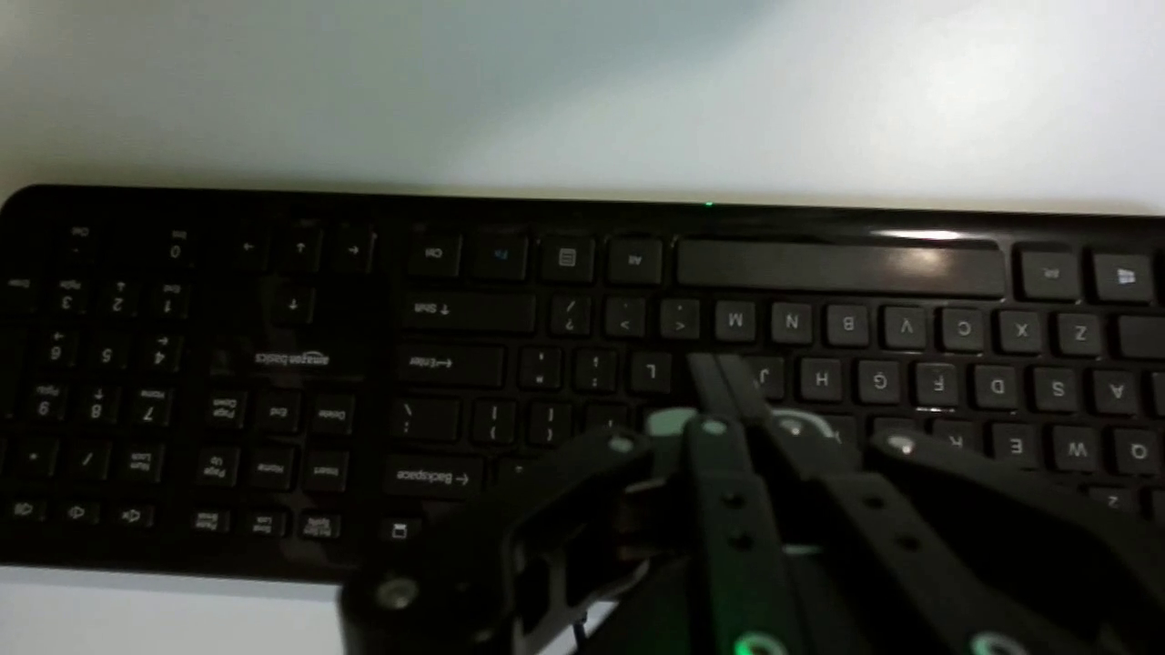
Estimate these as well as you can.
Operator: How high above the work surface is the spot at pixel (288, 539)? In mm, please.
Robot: 18
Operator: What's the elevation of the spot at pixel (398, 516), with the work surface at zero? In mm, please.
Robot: 19
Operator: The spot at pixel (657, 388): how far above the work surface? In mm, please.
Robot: 17
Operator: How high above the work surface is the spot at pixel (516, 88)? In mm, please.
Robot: 0
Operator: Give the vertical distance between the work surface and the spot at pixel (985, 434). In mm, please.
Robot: 15
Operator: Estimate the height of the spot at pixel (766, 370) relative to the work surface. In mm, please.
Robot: 16
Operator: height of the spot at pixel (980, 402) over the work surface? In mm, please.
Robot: 17
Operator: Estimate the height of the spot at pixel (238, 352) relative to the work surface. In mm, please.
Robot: 15
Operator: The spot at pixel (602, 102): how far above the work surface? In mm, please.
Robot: 0
